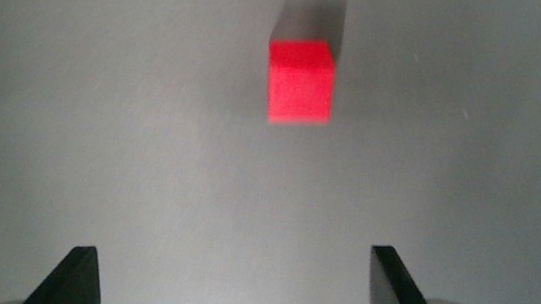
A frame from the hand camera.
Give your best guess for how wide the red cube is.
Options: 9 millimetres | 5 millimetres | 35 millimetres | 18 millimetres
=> 35 millimetres
